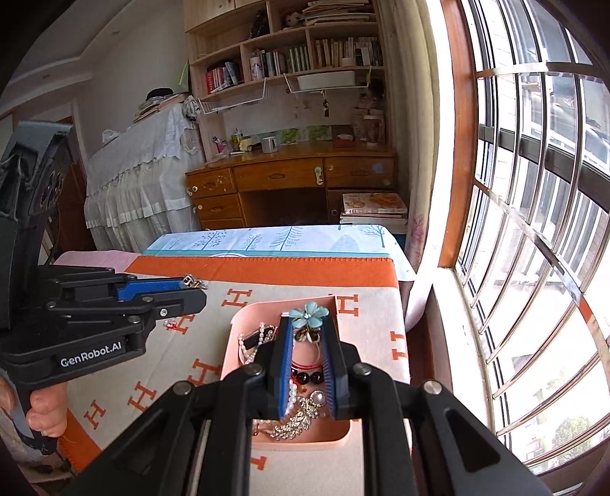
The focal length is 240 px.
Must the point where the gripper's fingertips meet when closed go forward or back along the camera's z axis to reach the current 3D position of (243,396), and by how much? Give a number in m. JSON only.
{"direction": "back", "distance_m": 0.069}

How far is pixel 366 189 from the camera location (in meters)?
1.06

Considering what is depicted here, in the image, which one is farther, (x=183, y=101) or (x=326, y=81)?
(x=183, y=101)

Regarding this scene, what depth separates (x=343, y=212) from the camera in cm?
89.7

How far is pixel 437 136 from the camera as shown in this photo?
1.499 ft

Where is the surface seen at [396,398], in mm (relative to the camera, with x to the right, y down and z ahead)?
(26, 40, 56)

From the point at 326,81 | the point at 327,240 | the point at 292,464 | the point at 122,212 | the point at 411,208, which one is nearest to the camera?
the point at 292,464

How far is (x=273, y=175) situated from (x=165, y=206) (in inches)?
29.27

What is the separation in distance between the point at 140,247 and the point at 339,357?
190.8 centimetres

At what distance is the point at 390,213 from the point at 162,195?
1.30 meters

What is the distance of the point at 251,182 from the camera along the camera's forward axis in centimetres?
117.8

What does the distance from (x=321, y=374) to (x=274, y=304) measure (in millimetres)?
108

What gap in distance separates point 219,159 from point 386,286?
1.40 metres

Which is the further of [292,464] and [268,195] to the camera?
[268,195]

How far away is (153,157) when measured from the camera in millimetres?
1191

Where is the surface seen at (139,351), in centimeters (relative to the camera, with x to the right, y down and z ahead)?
(-7.3, 3.9, 7.8)

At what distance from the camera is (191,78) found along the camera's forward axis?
101.7 centimetres

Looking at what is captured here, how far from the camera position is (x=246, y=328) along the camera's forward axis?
0.29 metres

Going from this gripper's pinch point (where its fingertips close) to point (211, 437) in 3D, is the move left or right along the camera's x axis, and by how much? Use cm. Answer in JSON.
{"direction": "left", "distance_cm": 2.4}

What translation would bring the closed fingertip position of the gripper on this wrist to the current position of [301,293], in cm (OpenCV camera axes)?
(-0.8, 1.3, 24.1)

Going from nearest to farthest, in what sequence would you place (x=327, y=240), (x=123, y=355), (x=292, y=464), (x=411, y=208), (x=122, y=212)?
(x=123, y=355)
(x=292, y=464)
(x=327, y=240)
(x=411, y=208)
(x=122, y=212)

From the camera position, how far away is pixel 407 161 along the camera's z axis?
88.6 centimetres

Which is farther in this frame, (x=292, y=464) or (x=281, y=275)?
(x=281, y=275)

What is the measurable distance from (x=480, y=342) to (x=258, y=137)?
175.3 centimetres

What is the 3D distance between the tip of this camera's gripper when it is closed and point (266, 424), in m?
0.15

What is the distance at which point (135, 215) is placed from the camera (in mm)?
1341

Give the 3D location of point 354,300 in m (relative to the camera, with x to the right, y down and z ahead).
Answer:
(0.074, 0.057, 0.344)
